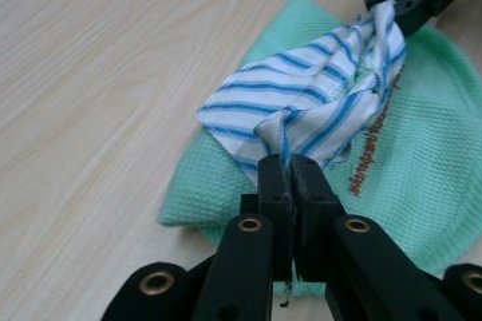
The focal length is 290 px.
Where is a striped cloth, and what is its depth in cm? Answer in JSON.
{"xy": [301, 98], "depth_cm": 12.6}
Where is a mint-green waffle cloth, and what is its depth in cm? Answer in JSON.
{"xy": [431, 187], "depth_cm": 14.6}
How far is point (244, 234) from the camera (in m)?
0.068
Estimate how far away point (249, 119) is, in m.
0.130
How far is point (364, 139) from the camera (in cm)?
15.8
